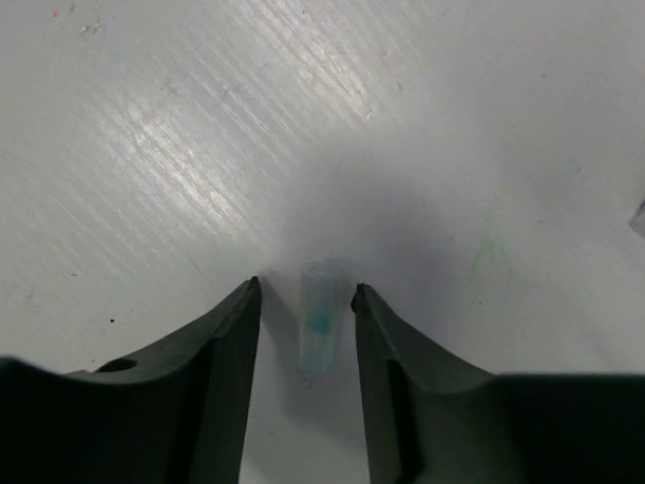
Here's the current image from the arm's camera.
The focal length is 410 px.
What is the true 3D distance from the surface at (101, 193) to the surface at (113, 304)?
From the surface at (101, 193) to the surface at (113, 304) it is 1.7 inches.
The surface at (641, 16) vs the surface at (113, 304): is the first one farther from the camera? Yes or no?
no
I want to know how far the surface at (101, 193) is from the camera.
The surface at (101, 193) appears at a camera distance of 5.9 inches.
Looking at this photo, what's the depth of the surface at (38, 89)?
In this image, the depth of the surface at (38, 89) is roughly 5.6 inches.
Depth of the surface at (18, 291) from the viewer?
The surface at (18, 291) is at a depth of 6.3 inches.
